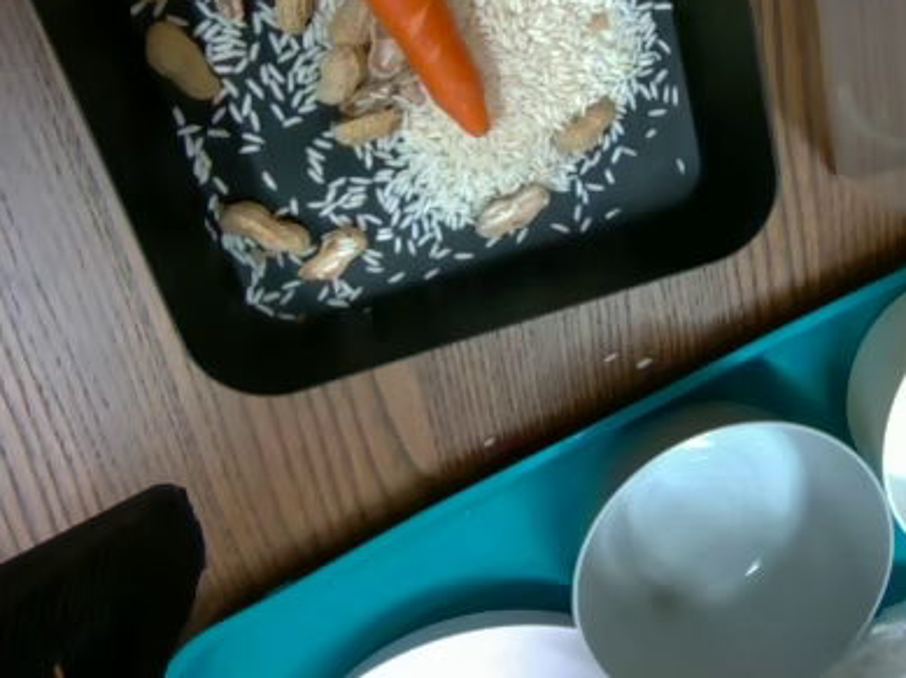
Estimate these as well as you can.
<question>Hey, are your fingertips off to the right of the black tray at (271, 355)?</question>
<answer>Yep.</answer>
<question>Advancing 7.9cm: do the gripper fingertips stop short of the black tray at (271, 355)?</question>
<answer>Yep.</answer>
